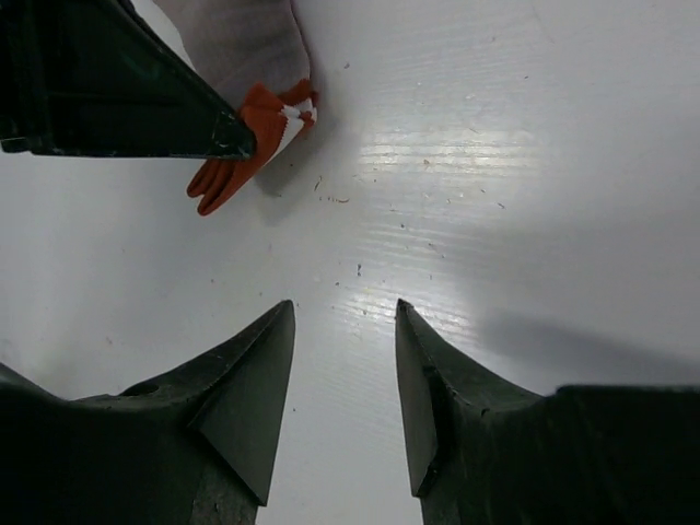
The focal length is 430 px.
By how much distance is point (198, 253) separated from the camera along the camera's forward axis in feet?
0.95

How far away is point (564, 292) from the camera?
0.17 m

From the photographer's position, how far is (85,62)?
0.17 m

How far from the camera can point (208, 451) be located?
0.07m

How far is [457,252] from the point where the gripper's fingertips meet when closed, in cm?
6.9

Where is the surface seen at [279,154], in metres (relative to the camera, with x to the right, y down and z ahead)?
(-0.045, -0.060, 0.245)

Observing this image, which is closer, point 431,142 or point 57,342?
point 431,142

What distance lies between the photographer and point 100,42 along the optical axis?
17.2 cm

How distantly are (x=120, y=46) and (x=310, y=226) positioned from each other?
0.385ft

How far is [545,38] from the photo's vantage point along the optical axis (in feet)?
0.55

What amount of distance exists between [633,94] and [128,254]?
0.34m

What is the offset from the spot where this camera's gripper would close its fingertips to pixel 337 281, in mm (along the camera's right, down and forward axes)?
(-6, -7, 80)

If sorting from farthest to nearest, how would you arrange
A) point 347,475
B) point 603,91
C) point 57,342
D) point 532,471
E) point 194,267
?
1. point 57,342
2. point 194,267
3. point 347,475
4. point 603,91
5. point 532,471

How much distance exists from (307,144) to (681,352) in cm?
19.0

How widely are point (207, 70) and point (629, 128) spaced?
0.23 m

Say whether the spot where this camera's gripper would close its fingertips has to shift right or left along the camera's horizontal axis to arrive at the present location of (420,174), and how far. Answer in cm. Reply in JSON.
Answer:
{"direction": "right", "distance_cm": 3.4}

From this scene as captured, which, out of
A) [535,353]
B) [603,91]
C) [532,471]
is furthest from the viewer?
[535,353]

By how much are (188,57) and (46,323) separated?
0.32 metres

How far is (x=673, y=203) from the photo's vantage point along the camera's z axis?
14.9cm

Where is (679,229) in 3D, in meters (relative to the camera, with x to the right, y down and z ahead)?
(0.112, -0.011, 0.149)

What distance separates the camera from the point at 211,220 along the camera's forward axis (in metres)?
0.28

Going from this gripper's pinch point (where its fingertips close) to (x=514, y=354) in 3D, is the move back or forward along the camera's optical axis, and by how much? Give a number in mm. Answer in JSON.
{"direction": "forward", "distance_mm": 33}

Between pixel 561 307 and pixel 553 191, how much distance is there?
0.05 meters

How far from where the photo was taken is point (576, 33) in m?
0.16

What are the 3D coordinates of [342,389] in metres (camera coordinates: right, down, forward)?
(-0.009, 0.070, 0.233)

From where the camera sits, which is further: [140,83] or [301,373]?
[301,373]

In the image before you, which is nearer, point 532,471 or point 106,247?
point 532,471
